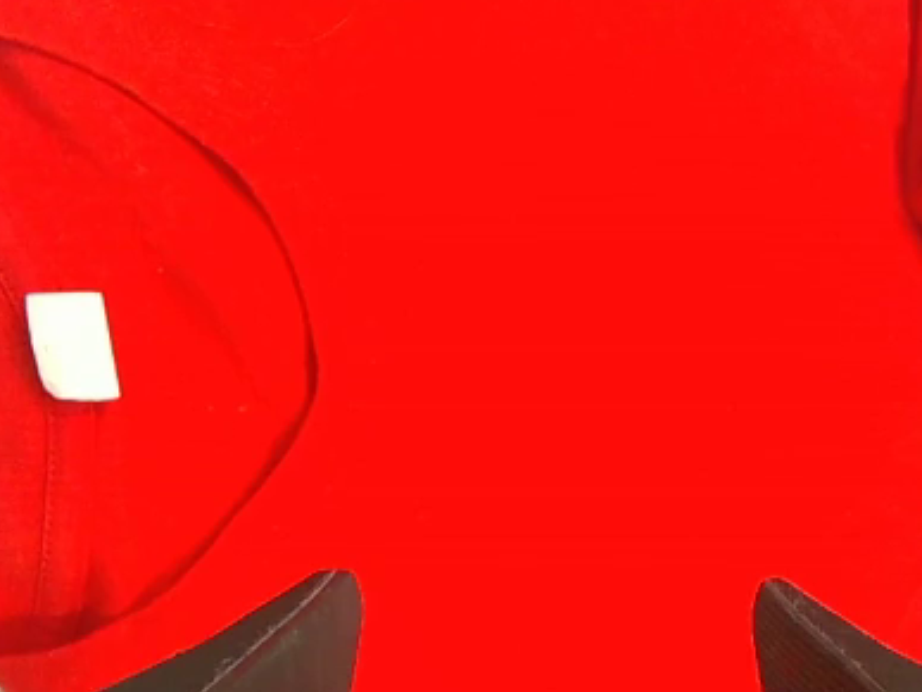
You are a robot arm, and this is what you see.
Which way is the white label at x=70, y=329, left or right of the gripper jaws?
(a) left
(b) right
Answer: a
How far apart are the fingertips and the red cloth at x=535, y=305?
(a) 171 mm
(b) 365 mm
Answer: a
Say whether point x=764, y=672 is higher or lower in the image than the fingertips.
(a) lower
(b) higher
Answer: a
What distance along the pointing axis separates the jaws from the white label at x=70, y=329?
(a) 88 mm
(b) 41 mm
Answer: a
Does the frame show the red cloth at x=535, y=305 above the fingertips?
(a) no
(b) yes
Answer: b
